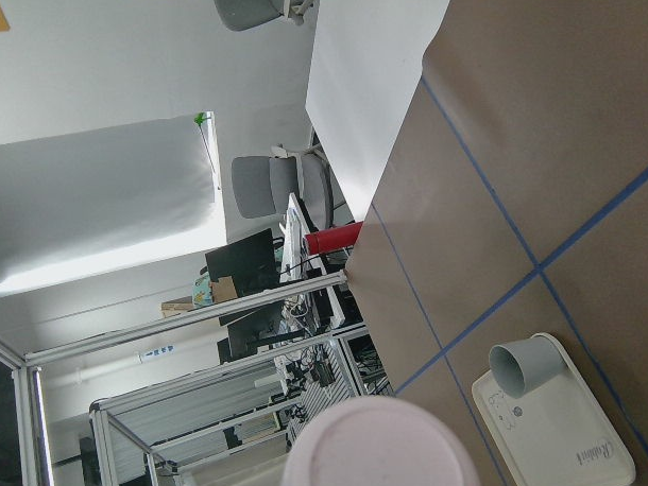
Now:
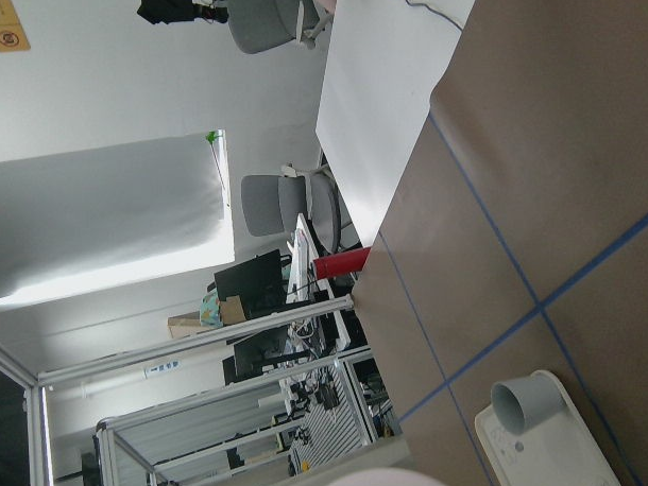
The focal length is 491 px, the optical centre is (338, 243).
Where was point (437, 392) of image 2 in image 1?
[433, 362]
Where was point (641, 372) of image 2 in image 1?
[643, 328]
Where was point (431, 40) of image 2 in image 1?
[423, 3]
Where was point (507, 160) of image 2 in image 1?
[503, 118]
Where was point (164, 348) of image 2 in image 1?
[156, 326]
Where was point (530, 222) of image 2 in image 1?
[528, 181]
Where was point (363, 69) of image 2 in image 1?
[354, 38]
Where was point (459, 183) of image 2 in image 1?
[454, 146]
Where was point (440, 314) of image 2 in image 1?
[436, 283]
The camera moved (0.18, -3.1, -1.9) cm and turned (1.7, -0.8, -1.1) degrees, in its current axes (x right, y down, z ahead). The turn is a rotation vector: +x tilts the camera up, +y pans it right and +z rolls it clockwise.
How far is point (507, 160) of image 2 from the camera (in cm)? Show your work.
Same point in image 1: (503, 118)
Lens distortion: small
Without the rotation = (503, 118) rotated by (-1.7, 0.8, 1.1) degrees = (512, 136)
Disparity in y = 136 - 160 = -24 px
Pixels from centre = 136 - 243 = -107 px
Depth = (focal length * move down - pixels from centre * move ahead) / disparity = (491 * (-3.1) - (-107) * (-1.9)) / (-24) = (-1522.1 - 203.3) / (-24) = -1725.4 / (-24) = 71.9 cm
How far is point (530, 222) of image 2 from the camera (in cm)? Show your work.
Same point in image 1: (528, 181)
Lens distortion: small
Without the rotation = (528, 181) rotated by (-1.7, 0.8, 1.1) degrees = (536, 199)
Disparity in y = 199 - 222 = -23 px
Pixels from centre = 199 - 243 = -44 px
Depth = (focal length * move down - pixels from centre * move ahead) / disparity = (491 * (-3.1) - (-44) * (-1.9)) / (-23) = (-1522.1 - 83.6) / (-23) = -1605.7 / (-23) = 69.8 cm
